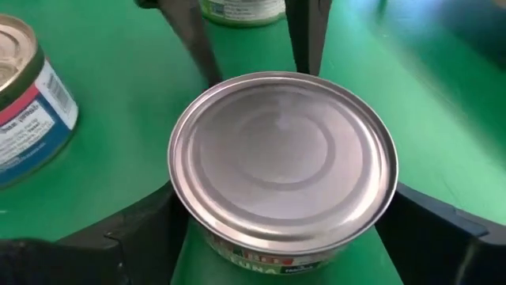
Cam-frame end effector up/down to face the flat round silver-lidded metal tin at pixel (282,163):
Up
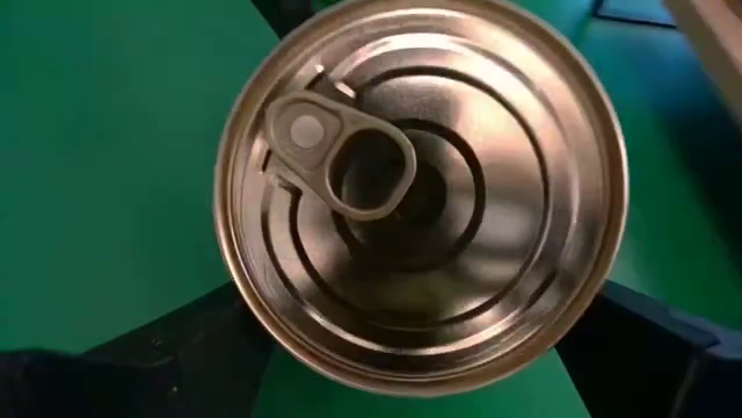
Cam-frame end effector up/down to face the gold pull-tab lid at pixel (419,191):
Up
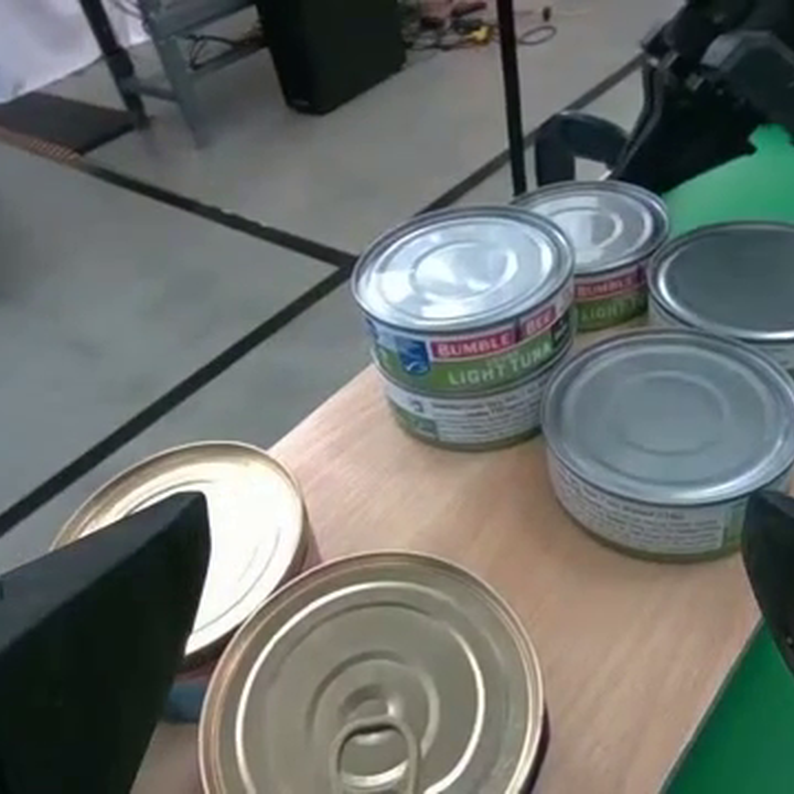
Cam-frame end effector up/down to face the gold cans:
Down
